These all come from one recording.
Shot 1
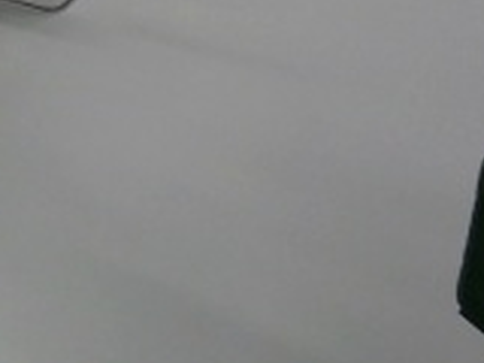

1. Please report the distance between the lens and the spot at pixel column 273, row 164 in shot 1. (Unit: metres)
0.238
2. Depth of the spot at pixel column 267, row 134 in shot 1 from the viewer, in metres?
0.247
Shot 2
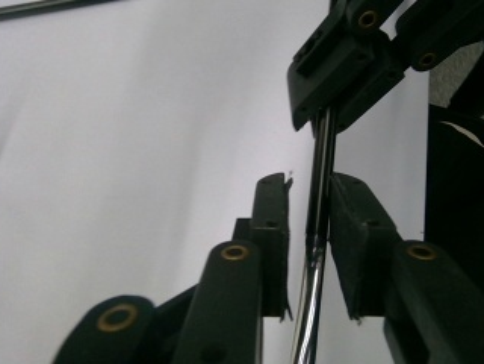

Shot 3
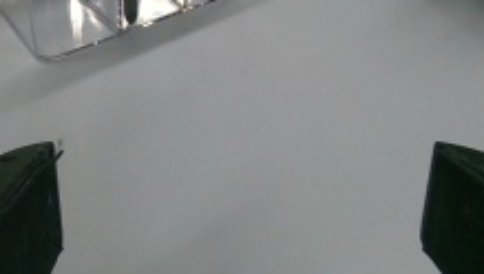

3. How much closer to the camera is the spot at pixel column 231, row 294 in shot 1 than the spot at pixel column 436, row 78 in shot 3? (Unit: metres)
0.059
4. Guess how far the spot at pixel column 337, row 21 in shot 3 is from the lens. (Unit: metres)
0.285
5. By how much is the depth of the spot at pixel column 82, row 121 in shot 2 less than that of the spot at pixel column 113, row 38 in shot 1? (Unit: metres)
0.054
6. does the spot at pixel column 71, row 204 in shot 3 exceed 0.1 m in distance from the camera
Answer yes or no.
yes
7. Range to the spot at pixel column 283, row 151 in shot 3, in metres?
0.212
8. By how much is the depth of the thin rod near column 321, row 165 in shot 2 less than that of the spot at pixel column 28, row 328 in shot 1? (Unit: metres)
0.098
